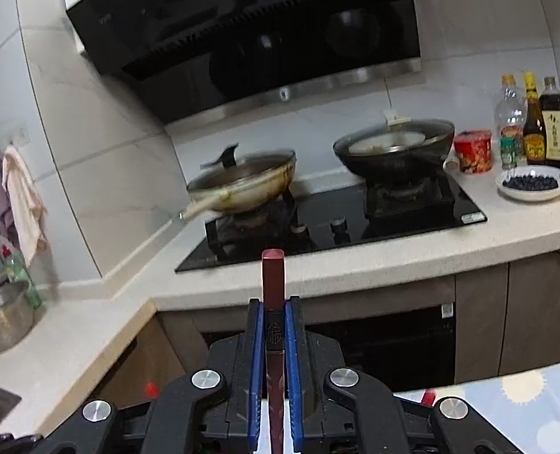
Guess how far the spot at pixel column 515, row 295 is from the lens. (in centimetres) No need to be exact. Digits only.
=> 62
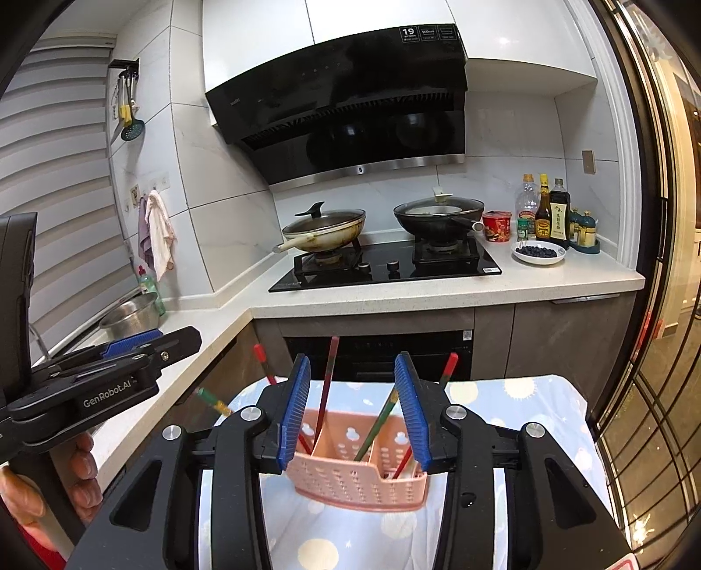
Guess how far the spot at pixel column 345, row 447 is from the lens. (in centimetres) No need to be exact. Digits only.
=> 31
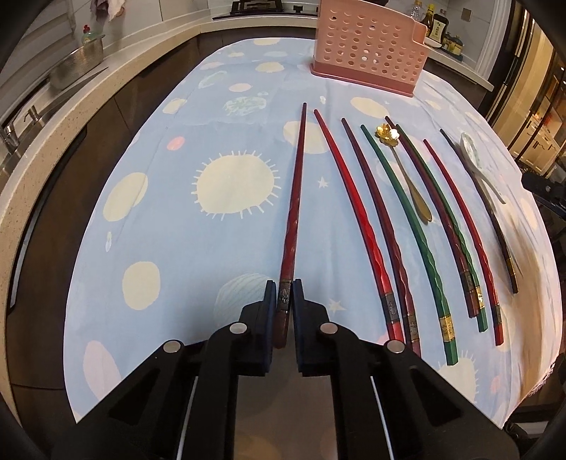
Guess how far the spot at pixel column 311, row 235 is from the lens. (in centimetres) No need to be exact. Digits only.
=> 14
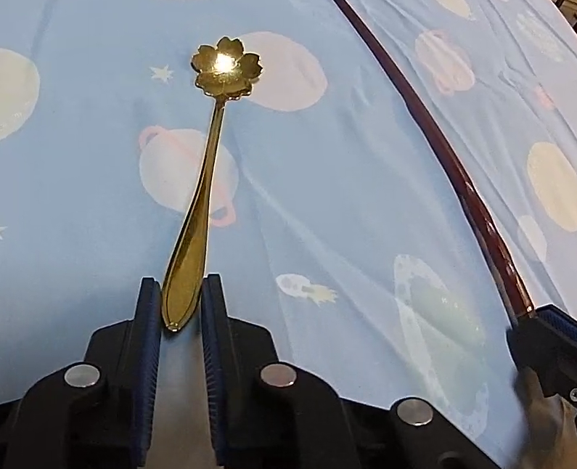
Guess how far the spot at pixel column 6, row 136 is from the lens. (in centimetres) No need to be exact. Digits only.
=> 13
